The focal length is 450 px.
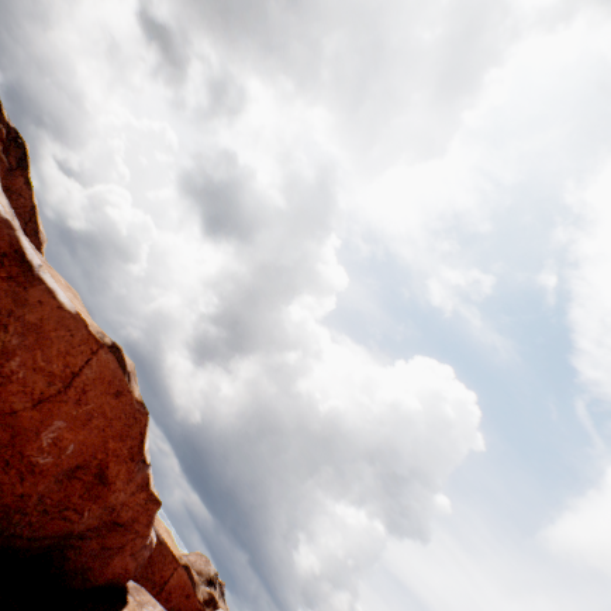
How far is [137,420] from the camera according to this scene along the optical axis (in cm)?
1915

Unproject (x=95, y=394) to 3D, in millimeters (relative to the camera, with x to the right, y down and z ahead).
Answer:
(-8109, 3360, 16594)

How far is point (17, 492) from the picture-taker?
56.0 ft

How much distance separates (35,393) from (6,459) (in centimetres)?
329

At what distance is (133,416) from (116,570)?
45.4 feet

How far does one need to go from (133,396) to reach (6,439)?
15.4 ft

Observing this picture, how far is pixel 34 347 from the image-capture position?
14.0 m

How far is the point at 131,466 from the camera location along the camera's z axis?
811 inches

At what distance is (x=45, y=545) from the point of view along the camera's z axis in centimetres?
2177

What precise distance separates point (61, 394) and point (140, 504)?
11135mm

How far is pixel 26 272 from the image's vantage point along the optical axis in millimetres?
12881

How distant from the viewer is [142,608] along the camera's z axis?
27.3 metres

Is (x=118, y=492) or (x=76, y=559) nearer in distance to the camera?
(x=118, y=492)

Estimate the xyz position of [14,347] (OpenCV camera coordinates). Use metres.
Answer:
(-9.36, 1.30, 13.68)

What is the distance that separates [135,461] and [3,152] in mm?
48794

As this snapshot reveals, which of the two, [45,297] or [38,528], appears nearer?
[45,297]

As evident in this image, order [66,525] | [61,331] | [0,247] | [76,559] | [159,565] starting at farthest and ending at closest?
[159,565]
[76,559]
[66,525]
[61,331]
[0,247]

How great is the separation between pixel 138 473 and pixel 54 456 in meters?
5.49

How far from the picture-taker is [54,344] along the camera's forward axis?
1447cm

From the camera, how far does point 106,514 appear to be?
73.0 ft

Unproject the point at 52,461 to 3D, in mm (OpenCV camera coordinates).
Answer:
(-9929, 6001, 16935)

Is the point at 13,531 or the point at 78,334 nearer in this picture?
the point at 78,334

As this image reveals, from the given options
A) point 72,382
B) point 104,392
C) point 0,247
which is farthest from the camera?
point 104,392
